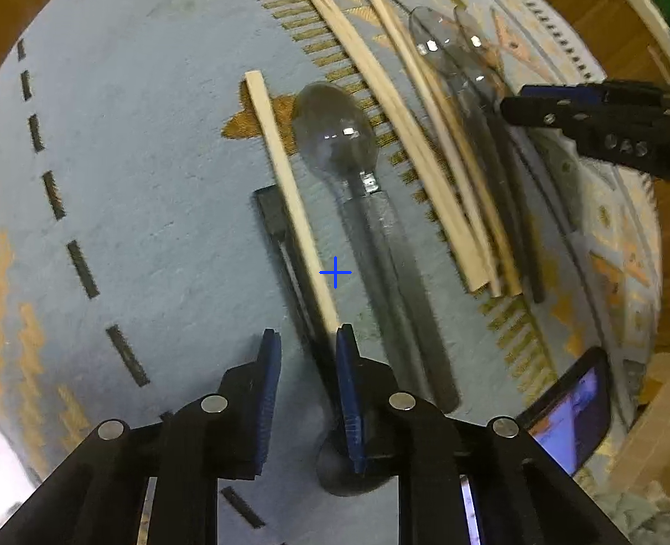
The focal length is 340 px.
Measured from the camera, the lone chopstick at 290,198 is 0.140 meters away.
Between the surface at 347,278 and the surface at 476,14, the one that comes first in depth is the surface at 347,278.
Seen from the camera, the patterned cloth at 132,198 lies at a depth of 0.123 meters.
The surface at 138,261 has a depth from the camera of 0.121 meters.
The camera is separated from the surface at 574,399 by 0.170 meters.
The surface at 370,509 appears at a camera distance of 0.132 meters.
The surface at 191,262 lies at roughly 0.127 meters from the camera.
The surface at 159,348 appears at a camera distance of 0.120 meters.
